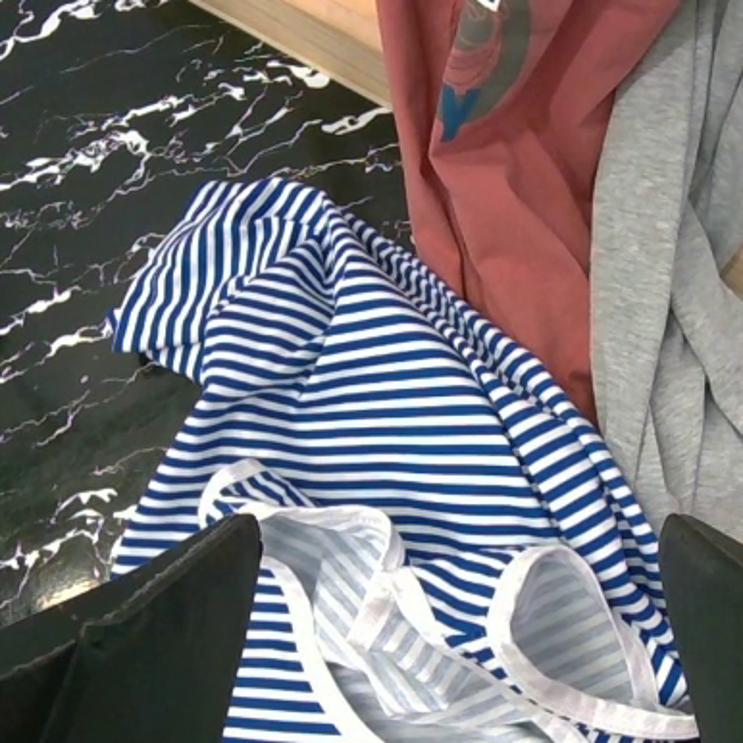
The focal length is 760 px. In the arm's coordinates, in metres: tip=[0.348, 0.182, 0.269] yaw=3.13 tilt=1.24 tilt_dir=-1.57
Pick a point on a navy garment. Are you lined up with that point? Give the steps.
Navy garment: at (461, 620)
Where the gripper would land if lowered vertically: (475, 638)
Error right in the image: about -0.005 m
Error up in the image: about 0.008 m
Image right, in the arm's axes = (cos(yaw), sin(yaw)) = (cos(3.13), sin(3.13)) = (-1.000, 0.012)
Image up, in the arm's axes = (-sin(yaw), cos(yaw)) = (-0.012, -1.000)
Move = error right * image right + error up * image up = -0.005 * (-1.000, 0.012) + 0.008 * (-0.012, -1.000) = (0.005, -0.008) m
New position = tip + move = (0.348, 0.182) + (0.005, -0.008) = (0.353, 0.174) m
Length of the move = sqrt(0.005^2 + (-0.008)^2) = 0.009 m
Lined up (within 0.02 m)? 0.009 < 0.02, so yes
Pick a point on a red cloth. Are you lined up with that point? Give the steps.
Red cloth: at (507, 56)
Where the gripper would land if lowered vertically: (475, 638)
Error right in the image: about 0.018 m
Error up in the image: about 0.236 m
Image right, in the arm's axes = (cos(yaw), sin(yaw)) = (cos(3.13), sin(3.13)) = (-1.000, 0.012)
Image up, in the arm's axes = (-sin(yaw), cos(yaw)) = (-0.012, -1.000)
Move = error right * image right + error up * image up = 0.018 * (-1.000, 0.012) + 0.236 * (-0.012, -1.000) = (-0.021, -0.236) m
New position = tip + move = (0.348, 0.182) + (-0.021, -0.236) = (0.327, -0.054) m
Length of the move = sqrt((-0.021)^2 + (-0.236)^2) = 0.237 m
Lined up (within 0.02 m)? 0.237 >= 0.02, so no
